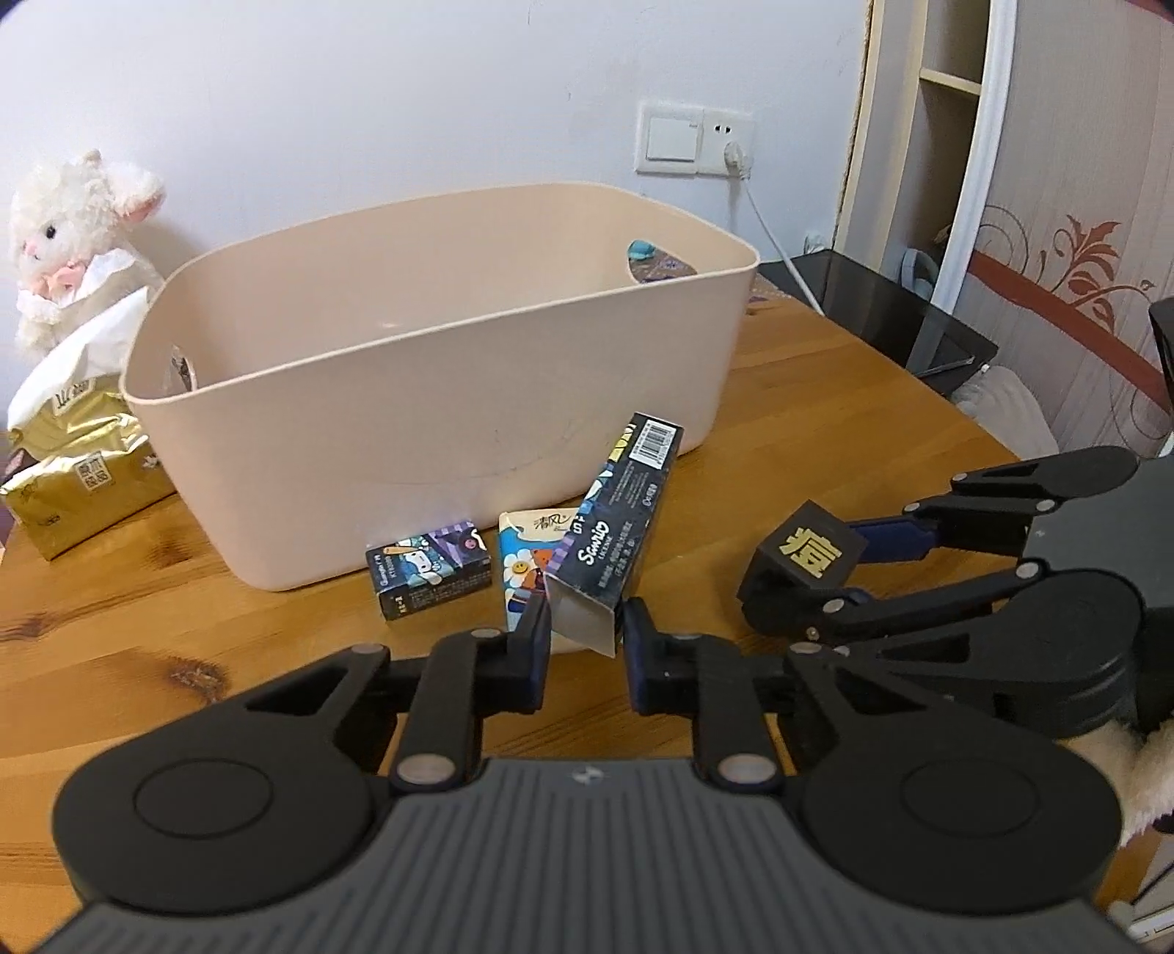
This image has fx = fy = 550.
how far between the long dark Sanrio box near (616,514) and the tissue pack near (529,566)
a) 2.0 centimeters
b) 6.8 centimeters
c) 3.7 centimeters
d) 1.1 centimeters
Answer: b)
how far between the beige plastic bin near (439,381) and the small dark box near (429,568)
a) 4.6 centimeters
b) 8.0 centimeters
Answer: b)
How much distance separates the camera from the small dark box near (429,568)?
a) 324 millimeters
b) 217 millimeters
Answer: b)
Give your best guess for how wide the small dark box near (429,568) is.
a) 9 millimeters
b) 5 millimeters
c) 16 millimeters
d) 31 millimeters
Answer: d)
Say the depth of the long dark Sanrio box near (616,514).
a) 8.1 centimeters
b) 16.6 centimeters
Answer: b)
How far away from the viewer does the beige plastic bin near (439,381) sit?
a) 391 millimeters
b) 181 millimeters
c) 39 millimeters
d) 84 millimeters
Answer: b)
